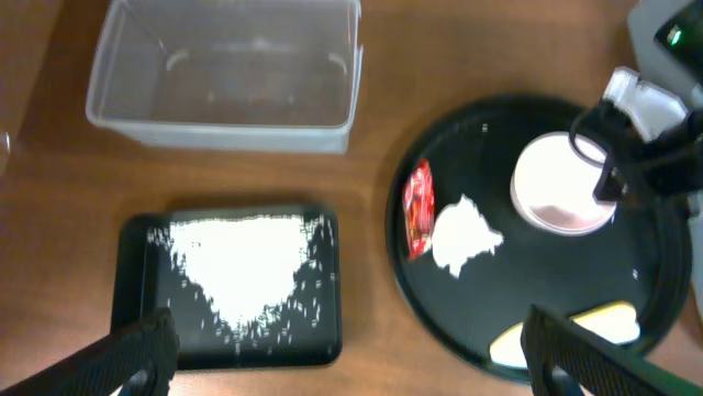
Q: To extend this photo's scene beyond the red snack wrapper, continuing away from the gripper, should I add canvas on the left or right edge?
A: Right
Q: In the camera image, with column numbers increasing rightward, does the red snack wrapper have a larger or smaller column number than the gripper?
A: Larger
